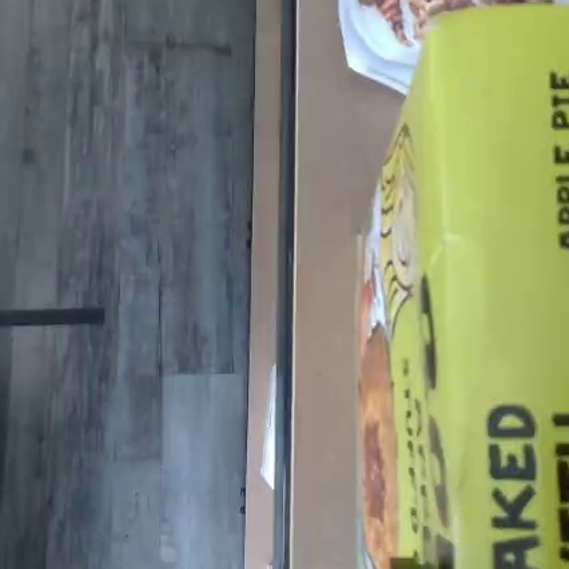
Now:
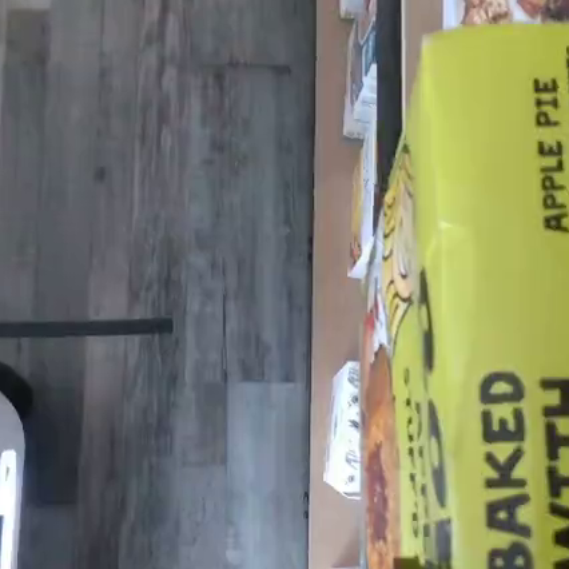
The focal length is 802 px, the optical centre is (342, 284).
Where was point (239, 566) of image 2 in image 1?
[174, 565]
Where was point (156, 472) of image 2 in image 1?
[87, 467]
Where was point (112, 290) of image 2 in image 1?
[41, 278]
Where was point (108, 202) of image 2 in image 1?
[37, 186]
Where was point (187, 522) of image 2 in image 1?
[119, 520]
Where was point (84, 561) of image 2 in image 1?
[10, 561]
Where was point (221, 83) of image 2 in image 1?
[157, 62]
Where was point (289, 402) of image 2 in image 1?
[227, 394]
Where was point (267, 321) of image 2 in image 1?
[205, 310]
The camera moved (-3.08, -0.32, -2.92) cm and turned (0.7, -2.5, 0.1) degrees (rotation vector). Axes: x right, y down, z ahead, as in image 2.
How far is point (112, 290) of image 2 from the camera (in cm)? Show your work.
In image 1: (41, 278)
Lens distortion: small
With the camera's turn undone = (41, 278) rotated by (-0.7, 2.5, -0.1) degrees = (80, 288)
Disparity in x = 80 - 112 = -32 px
Pixels from centre = 80 - 342 = -262 px
Depth = (focal length * move right - pixels from centre * move ahead) / disparity = (802 * (-3.08) - (-262) * (-2.92)) / (-32) = (-2470.16 - 765.04) / (-32) = -3235.2 / (-32) = 101.1 cm
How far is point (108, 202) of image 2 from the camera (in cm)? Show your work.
In image 1: (37, 186)
Lens distortion: small
With the camera's turn undone = (37, 186) rotated by (-0.7, 2.5, -0.1) degrees = (77, 198)
Disparity in x = 77 - 108 = -31 px
Pixels from centre = 77 - 342 = -265 px
Depth = (focal length * move right - pixels from centre * move ahead) / disparity = (802 * (-3.08) - (-265) * (-2.92)) / (-31) = (-2470.16 - 773.8) / (-31) = -3243.96 / (-31) = 104.6 cm
